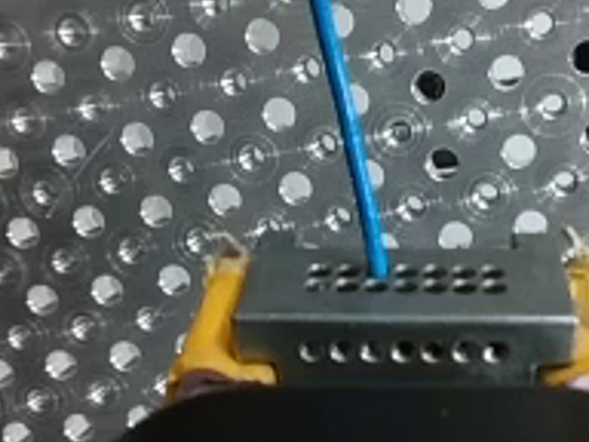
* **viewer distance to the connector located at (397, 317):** 11.5 cm.
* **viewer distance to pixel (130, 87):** 25.3 cm.
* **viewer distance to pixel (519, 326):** 11.3 cm.
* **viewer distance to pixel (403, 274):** 12.6 cm.
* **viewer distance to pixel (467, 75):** 23.0 cm.
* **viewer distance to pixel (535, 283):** 12.0 cm.
